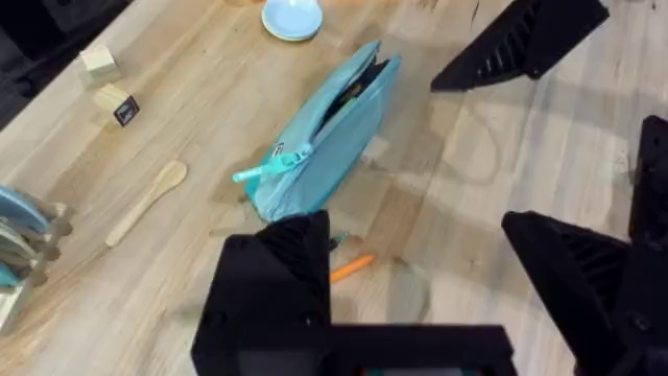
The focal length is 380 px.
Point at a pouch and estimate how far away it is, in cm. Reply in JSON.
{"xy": [329, 132], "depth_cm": 35.6}
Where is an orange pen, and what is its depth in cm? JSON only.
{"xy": [351, 268], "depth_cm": 39.6}
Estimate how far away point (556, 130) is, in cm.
51.1
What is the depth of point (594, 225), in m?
0.463
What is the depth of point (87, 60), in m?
0.425
